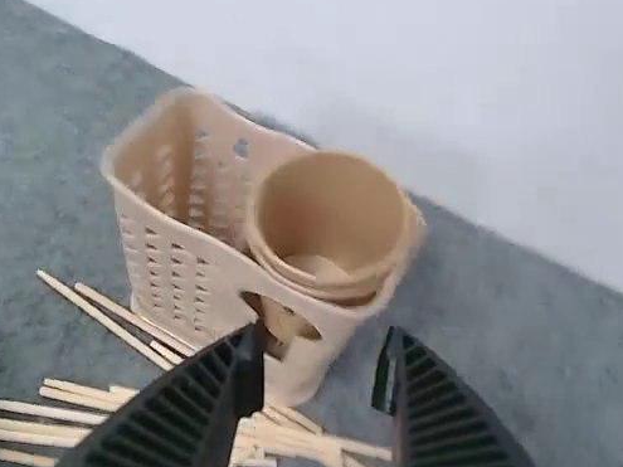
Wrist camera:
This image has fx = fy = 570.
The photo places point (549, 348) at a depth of 43.5 cm.
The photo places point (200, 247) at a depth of 26.5 cm.
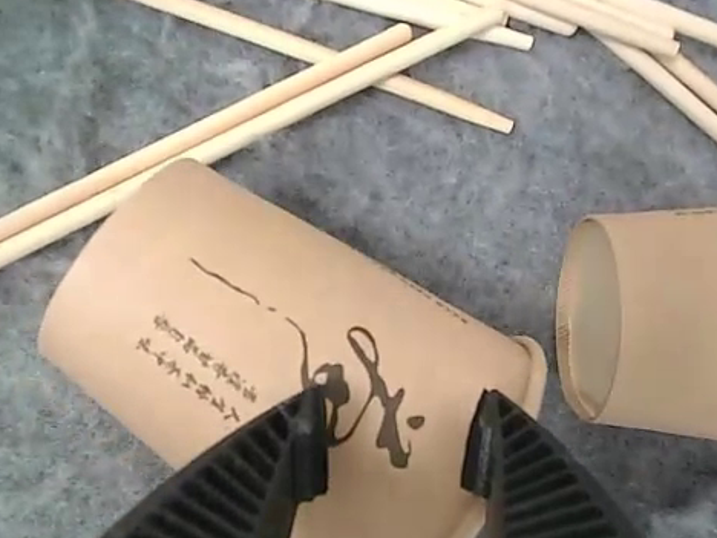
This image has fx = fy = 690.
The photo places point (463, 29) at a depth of 20.2 cm.
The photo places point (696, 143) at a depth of 21.3 cm.
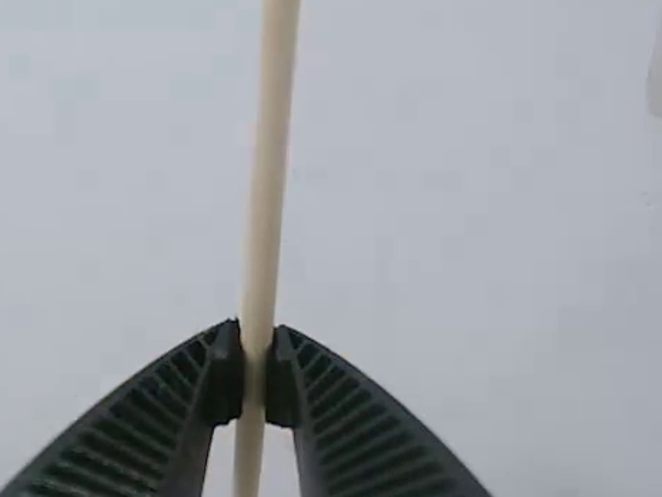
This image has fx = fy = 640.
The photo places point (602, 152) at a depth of 29.7 cm.
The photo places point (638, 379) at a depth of 31.2 cm.
